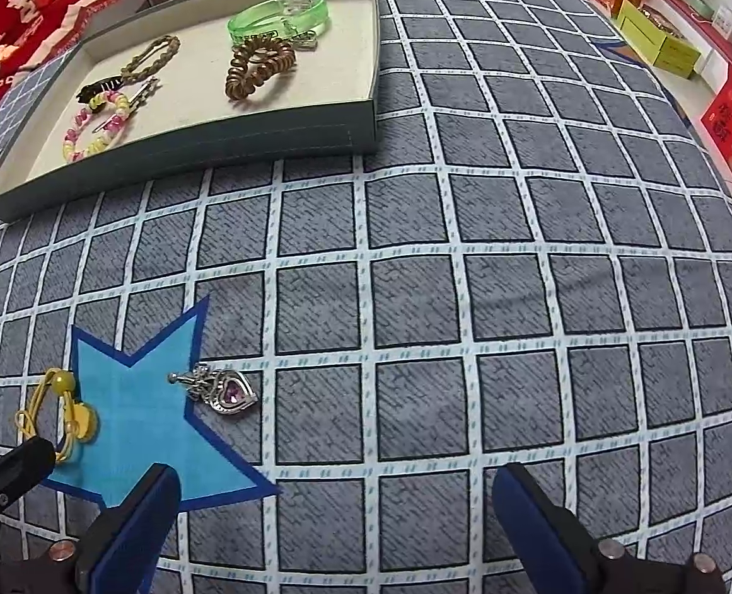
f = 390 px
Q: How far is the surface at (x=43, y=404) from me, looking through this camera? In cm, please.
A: 14.7 cm.
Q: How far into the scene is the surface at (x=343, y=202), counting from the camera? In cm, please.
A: About 17.2 cm.
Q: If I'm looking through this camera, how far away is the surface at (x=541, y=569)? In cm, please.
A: It's about 7.0 cm away.
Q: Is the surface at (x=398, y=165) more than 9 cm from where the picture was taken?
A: yes
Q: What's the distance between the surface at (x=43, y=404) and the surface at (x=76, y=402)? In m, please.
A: ~0.029 m
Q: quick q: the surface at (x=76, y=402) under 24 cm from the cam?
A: yes
